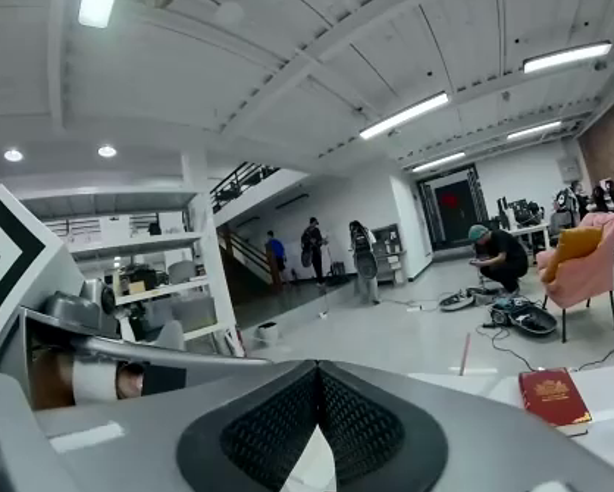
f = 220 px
The depth of point (x=434, y=134) is 3.88 metres.
The camera is separated from point (x=438, y=87) by 2.37 metres.
Point (x=456, y=238) sits 5.35 metres from the camera.
